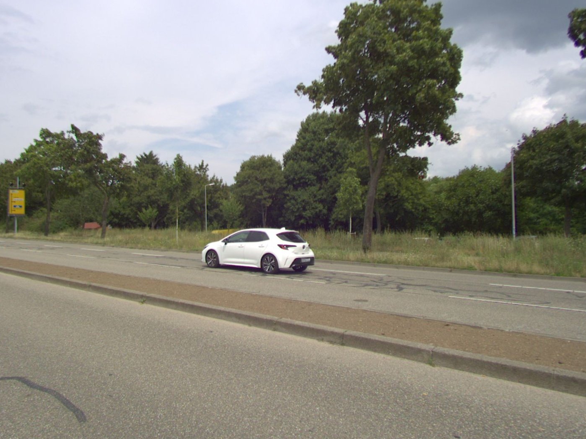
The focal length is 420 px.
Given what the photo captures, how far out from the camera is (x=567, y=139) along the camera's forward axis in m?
28.8

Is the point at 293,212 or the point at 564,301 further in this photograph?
the point at 293,212

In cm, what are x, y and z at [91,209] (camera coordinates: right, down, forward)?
(-3011, -144, 5995)

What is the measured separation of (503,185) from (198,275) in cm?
3059

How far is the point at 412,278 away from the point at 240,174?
36.6 metres

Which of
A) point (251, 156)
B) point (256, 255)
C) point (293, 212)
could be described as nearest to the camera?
point (256, 255)

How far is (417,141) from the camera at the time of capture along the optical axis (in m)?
18.9

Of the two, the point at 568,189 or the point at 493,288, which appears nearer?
the point at 493,288

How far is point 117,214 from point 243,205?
34471mm

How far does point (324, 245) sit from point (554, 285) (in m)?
6.03

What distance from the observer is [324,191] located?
45.9 m

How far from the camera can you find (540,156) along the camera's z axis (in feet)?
100

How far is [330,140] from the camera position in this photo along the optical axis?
4655 cm

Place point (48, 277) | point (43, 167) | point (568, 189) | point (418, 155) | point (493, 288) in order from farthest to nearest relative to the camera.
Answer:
point (43, 167) → point (568, 189) → point (418, 155) → point (493, 288) → point (48, 277)

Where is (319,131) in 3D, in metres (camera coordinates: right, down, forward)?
(2.91, -9.58, 47.45)

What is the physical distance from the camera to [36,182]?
42.8 meters

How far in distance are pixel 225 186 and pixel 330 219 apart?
1696cm

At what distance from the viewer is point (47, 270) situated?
10.7m

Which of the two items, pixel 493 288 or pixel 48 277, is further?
pixel 493 288

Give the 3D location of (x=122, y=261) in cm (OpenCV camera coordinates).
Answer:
(-683, 165, 1621)

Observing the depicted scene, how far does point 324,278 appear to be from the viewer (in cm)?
1184

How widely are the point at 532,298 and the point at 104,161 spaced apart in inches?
1224

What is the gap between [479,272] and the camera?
1551 centimetres
